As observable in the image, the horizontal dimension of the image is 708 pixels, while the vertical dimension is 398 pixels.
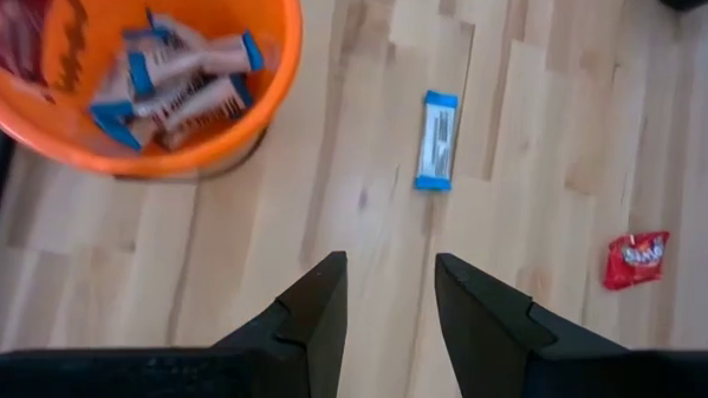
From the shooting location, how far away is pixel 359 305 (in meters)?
0.350

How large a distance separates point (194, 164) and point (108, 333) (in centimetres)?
19.8

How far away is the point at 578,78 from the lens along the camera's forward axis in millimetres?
419

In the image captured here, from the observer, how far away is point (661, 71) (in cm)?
44.8

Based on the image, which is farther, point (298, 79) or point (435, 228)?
point (435, 228)

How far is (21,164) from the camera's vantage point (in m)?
0.294

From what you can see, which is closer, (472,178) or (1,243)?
(1,243)

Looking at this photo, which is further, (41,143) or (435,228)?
(435,228)

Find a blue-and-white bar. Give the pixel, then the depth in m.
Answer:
[436, 139], 0.364 m

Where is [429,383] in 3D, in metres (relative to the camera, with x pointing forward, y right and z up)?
(0.362, 0.072, -0.176)

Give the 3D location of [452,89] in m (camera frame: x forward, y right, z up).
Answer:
(0.383, 0.098, 0.110)

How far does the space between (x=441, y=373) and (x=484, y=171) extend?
203 mm

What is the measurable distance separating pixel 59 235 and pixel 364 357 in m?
0.271

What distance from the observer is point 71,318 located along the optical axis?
11.71 inches

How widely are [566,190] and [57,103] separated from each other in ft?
1.467

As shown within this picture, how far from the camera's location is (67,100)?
0.801 ft

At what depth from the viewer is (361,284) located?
352mm

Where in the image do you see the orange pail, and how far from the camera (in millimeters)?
[154,92], 272 millimeters

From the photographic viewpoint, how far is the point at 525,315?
6.9cm
